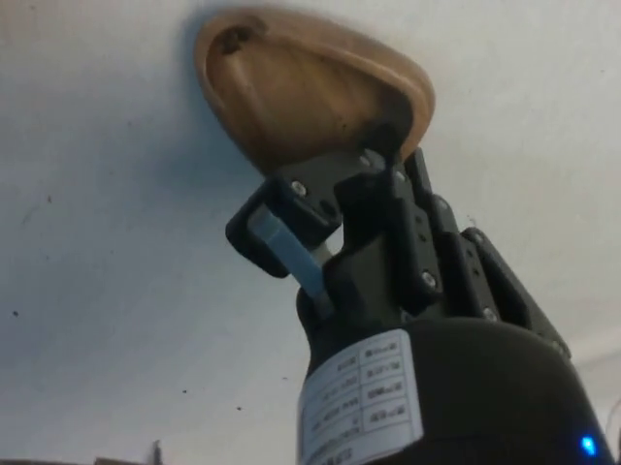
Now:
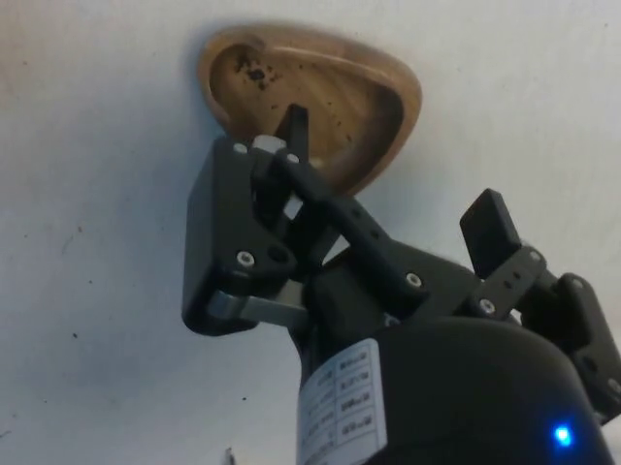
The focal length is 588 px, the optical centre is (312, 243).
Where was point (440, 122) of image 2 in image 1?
[443, 135]
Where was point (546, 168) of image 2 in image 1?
[524, 190]
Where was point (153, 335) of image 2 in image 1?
[105, 319]
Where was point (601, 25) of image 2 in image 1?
[603, 66]
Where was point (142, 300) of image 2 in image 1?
[101, 281]
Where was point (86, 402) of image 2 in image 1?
[12, 386]
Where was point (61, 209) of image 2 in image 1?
[33, 174]
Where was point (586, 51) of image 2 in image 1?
[584, 88]
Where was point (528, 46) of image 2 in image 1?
[538, 74]
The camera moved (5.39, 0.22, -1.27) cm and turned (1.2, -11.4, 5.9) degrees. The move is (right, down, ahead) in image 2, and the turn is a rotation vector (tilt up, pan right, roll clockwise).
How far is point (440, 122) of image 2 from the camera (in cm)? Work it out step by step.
Match in image 1: (443, 135)
Lens distortion: small
Corrected for the turn = (443, 135) rotated by (-1.2, 11.4, -5.9) degrees = (560, 121)
Parallax in x = 560 - 440 = 120 px
Pixels from centre = 560 - 312 = 248 px
Depth = (focal length * move right - pixels from centre * move ahead) / parallax = (588 * 5.39 - 248 * (-1.27)) / 120 = (3169.32 - (-314.96)) / 120 = 3484.28 / 120 = 29.0 cm
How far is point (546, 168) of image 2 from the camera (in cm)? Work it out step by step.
Match in image 1: (524, 190)
Lens distortion: small
Corrected for the turn = (524, 190) rotated by (-1.2, 11.4, -5.9) degrees = (661, 168)
Parallax in x = 661 - 546 = 115 px
Pixels from centre = 661 - 312 = 349 px
Depth = (focal length * move right - pixels from centre * move ahead) / parallax = (588 * 5.39 - 349 * (-1.27)) / 115 = (3169.32 - (-443.23)) / 115 = 3612.55 / 115 = 31.4 cm
